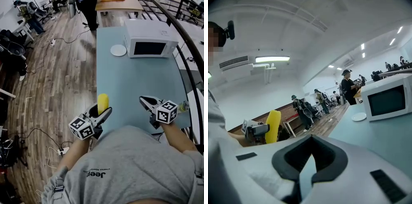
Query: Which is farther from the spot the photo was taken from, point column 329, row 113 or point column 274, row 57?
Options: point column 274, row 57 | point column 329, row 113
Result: point column 329, row 113
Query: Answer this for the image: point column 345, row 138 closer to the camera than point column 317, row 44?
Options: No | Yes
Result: Yes
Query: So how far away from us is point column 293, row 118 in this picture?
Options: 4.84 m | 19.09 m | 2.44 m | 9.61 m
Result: 2.44 m
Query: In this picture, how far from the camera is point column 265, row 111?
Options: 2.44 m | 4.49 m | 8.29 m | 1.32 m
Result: 2.44 m
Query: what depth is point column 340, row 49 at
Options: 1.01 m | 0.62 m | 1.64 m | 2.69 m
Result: 1.64 m
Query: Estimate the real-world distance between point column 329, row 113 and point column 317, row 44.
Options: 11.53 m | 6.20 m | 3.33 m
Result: 3.33 m
